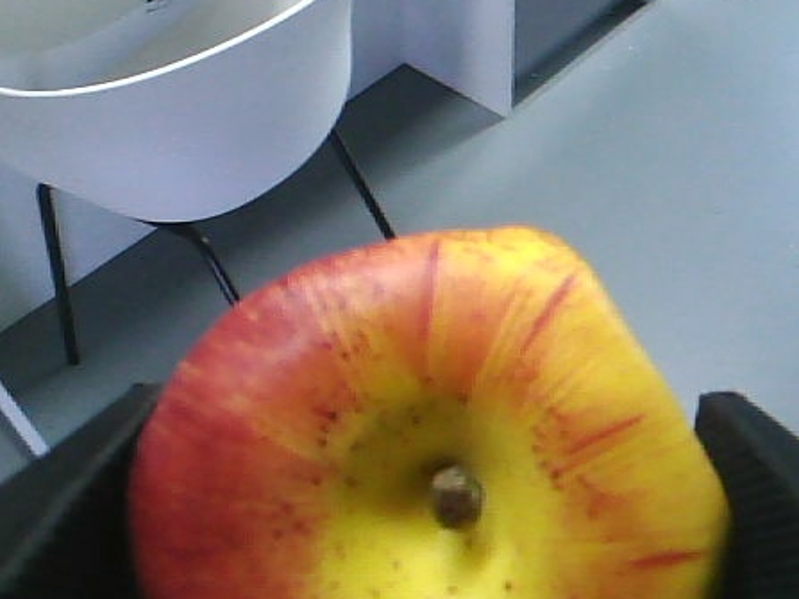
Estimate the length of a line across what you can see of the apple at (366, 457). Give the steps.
True span ≈ 6.4 cm
Opposite edges: (138, 457), (705, 457)
Span in the image = 705 - 138 = 567 px
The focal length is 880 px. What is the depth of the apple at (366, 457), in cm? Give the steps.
Distance from the camera = focal length * true span / span in the image = 880 * 6.4 / 567 = 9.9 cm
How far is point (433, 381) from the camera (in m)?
0.103
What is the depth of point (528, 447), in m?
0.102
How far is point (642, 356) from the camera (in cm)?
10.7
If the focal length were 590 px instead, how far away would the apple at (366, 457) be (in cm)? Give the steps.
Distance from the camera = focal length * true span / span in the image = 590 * 6.4 / 567 = 6.7 cm
